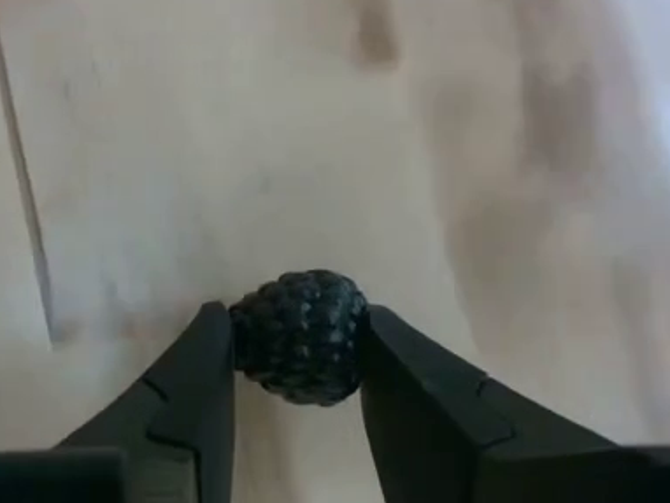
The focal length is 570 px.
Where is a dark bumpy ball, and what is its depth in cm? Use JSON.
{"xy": [299, 321], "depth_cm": 9.7}
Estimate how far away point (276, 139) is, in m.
0.125
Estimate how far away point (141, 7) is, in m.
0.125
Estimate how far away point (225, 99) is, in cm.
12.5
